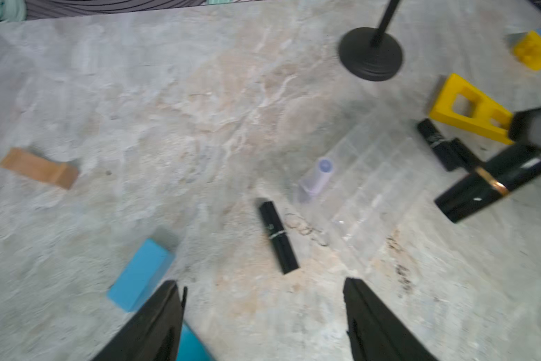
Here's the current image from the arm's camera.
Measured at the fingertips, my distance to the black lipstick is 171 mm.
